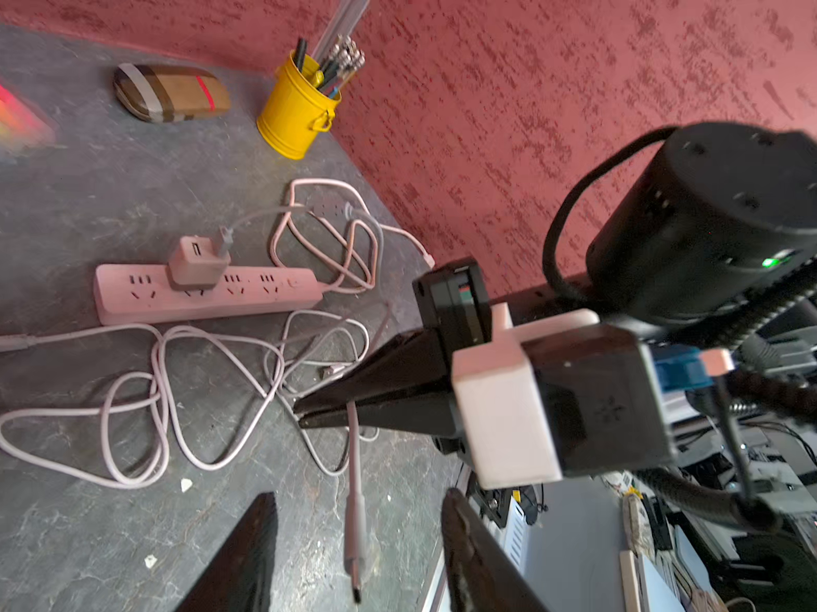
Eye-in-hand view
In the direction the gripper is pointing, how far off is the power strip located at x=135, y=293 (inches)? 8.1 inches.
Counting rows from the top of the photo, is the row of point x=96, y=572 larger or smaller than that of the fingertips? Larger.
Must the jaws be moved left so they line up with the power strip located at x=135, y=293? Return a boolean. True
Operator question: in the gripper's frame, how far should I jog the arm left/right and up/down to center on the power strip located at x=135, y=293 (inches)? Left by 7.3 inches; down by 1.3 inches.
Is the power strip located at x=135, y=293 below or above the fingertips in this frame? Above.
